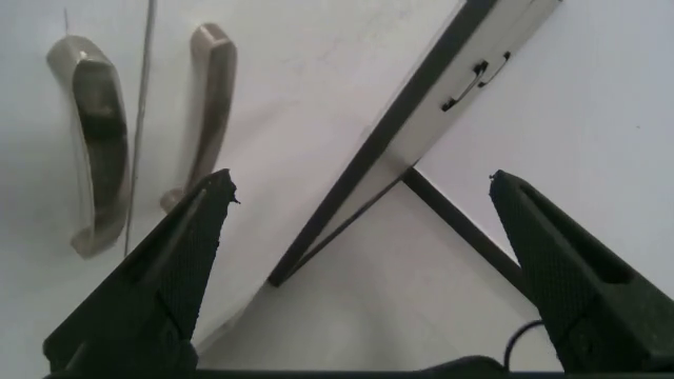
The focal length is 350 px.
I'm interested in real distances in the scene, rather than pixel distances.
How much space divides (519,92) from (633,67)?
0.739 feet

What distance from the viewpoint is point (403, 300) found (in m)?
0.924

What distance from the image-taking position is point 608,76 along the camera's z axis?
76.9cm

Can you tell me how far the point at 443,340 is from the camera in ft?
2.990

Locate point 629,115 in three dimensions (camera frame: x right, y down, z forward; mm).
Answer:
(686, -182, 779)

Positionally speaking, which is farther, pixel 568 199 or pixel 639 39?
pixel 568 199

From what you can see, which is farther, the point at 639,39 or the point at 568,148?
the point at 568,148

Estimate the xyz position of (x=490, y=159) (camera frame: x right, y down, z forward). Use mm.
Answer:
(455, -100, 988)

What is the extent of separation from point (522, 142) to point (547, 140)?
0.187 ft

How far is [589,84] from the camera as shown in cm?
79.1

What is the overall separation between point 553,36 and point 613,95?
0.195m

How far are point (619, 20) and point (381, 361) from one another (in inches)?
35.80

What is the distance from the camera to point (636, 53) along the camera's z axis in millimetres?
726

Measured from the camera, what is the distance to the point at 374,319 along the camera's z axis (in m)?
0.852

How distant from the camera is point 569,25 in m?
0.761

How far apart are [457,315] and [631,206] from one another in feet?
1.721

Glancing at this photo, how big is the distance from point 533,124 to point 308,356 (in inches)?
31.42

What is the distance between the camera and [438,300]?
3.236 ft

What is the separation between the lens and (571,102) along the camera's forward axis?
0.825 meters

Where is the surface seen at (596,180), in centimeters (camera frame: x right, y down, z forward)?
(67.5, -3.4, 86.4)
